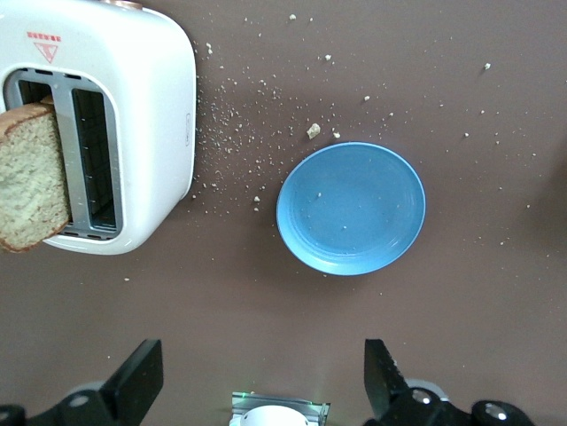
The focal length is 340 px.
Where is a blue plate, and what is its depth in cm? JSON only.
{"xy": [351, 212], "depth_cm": 48.0}
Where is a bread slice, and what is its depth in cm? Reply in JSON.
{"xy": [34, 199], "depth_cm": 28.2}
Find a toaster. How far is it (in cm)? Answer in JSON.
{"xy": [112, 61], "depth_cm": 25.7}
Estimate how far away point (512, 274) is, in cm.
52.4
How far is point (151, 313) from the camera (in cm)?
58.5
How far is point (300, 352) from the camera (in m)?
0.617
